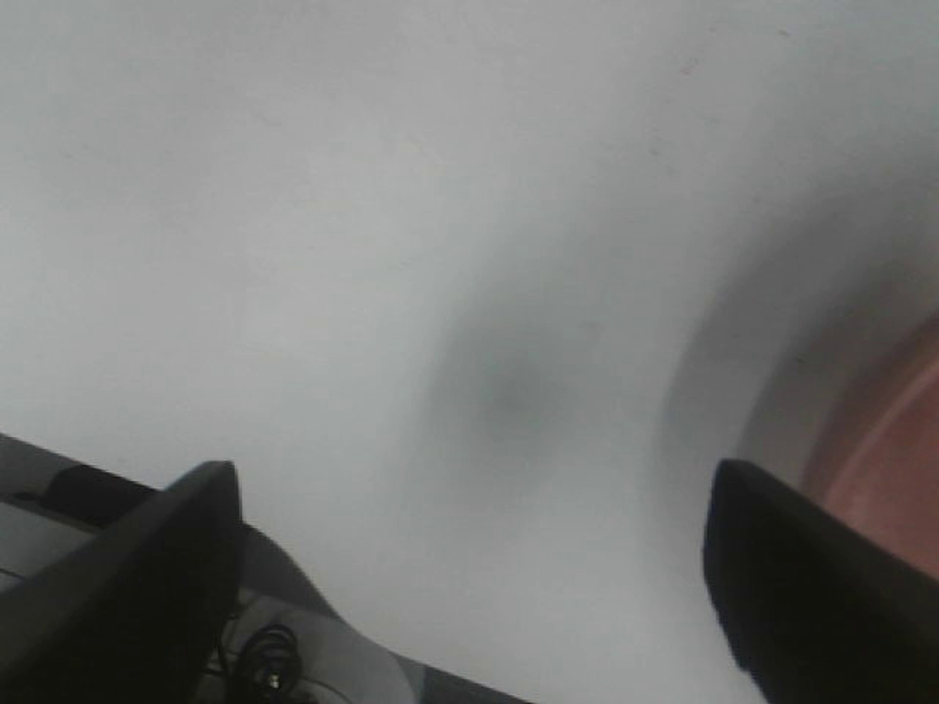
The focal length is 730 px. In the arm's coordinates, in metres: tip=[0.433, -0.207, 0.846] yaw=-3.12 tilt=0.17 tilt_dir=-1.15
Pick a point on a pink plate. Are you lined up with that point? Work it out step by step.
Pink plate: at (888, 442)
Going straight down, the gripper lands at: (483, 367)
Gap right in the image: about 0.110 m
Gap up in the image: about -0.016 m
Image right, in the arm's axes = (cos(yaw), sin(yaw)) = (cos(-3.12), sin(-3.12)) = (-1.000, -0.022)
Image up, in the arm's axes = (-sin(yaw), cos(yaw)) = (0.022, -1.000)
Move = gap right * image right + gap up * image up = 0.110 * (-1.000, -0.022) + (-0.016) * (0.022, -1.000) = (-0.110, 0.014) m
Target = tip + move = (0.433, -0.207) + (-0.110, 0.014) = (0.323, -0.193) m
Distance to move = sqrt((-0.110)^2 + 0.014^2) = 0.111 m
Lined up (within 0.02 m)? 0.111 >= 0.02, so no
